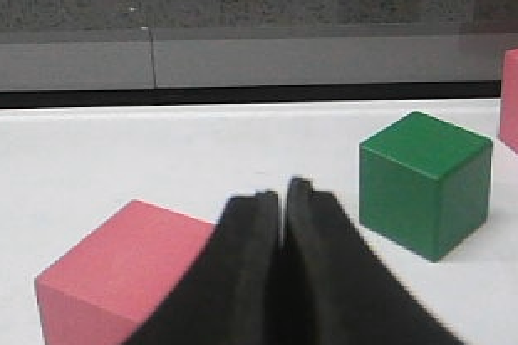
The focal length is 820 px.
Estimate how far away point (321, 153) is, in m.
0.502
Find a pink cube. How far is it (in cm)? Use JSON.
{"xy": [119, 287], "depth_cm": 30.4}
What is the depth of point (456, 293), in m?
0.387
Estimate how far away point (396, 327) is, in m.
0.076
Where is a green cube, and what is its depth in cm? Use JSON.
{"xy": [423, 185], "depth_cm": 39.2}
